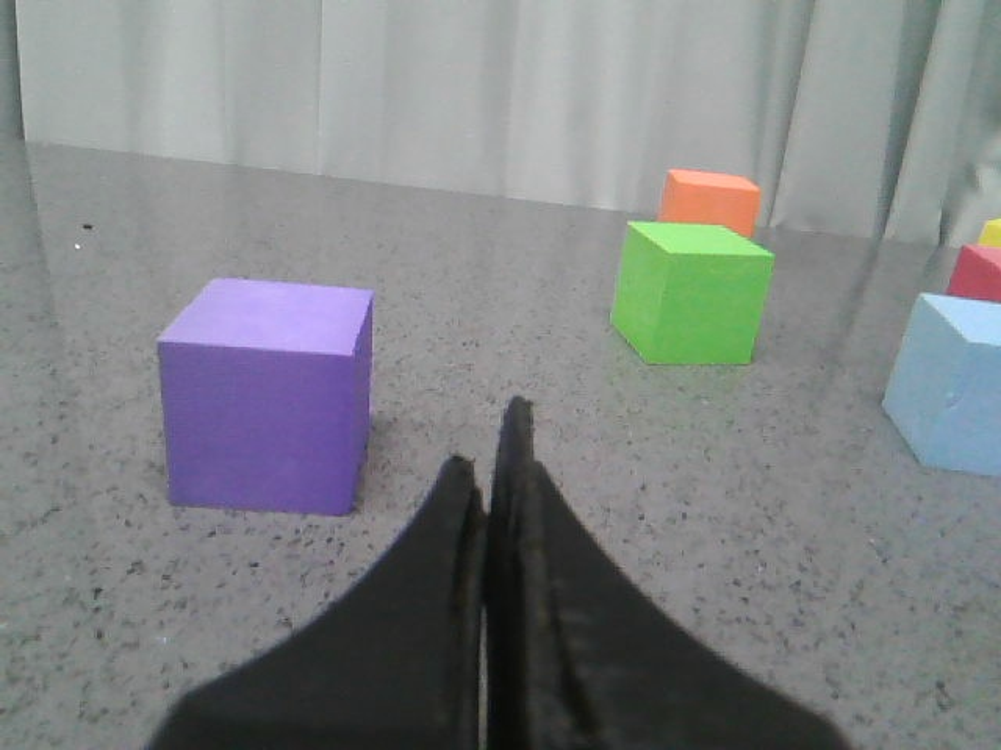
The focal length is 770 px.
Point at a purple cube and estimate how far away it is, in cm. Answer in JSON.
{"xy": [266, 360], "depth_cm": 23.9}
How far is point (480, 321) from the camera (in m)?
0.440
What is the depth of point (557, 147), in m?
0.736
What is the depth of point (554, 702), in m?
0.068
